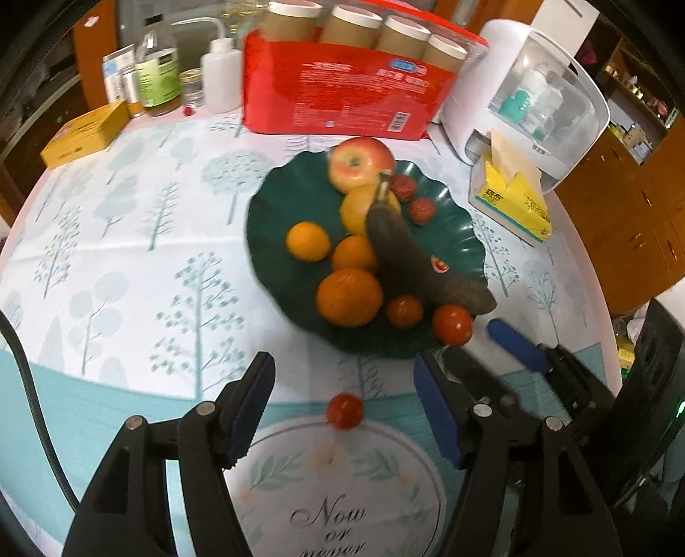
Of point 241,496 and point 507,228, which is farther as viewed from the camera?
point 507,228

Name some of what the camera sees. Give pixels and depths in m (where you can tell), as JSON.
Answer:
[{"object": "desk", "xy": [128, 239], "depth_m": 0.204}, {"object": "yellow carton", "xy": [84, 135]}]

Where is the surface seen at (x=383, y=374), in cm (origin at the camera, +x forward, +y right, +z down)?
(20.6, 3.5, 6.9)

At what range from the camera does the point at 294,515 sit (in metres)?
0.143

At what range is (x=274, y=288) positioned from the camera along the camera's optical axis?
19.1 cm

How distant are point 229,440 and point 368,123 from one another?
0.385 m

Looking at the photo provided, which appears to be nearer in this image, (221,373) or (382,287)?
(221,373)

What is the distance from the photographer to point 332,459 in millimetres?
170

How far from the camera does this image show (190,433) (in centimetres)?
6.1

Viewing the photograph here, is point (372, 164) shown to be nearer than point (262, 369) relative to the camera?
No

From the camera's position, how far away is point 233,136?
29.5cm

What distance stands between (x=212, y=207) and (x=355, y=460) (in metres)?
0.268

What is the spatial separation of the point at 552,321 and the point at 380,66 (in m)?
0.396

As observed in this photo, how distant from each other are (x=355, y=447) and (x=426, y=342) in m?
0.100

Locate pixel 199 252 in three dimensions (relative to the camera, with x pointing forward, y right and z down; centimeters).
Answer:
(21.7, -13.1, -3.5)

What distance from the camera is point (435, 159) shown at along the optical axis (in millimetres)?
361

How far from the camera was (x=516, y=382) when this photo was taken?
227 millimetres

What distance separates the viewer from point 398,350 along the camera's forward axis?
0.196m
